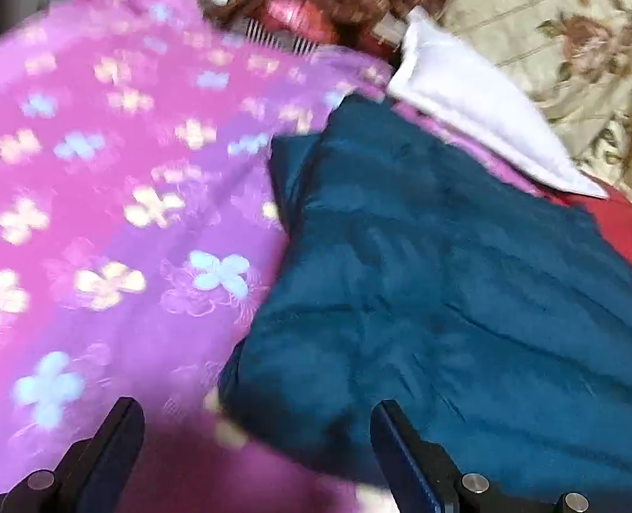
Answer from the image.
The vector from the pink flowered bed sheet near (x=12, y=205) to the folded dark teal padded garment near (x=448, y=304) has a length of 0.29 meters.
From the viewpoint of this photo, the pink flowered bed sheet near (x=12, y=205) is 0.21 meters away.
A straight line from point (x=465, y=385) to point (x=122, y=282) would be 0.19 meters long.
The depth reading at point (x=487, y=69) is 0.63 meters.
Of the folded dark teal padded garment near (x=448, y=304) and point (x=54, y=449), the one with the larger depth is the folded dark teal padded garment near (x=448, y=304).
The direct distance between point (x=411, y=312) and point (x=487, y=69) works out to 0.67 meters.
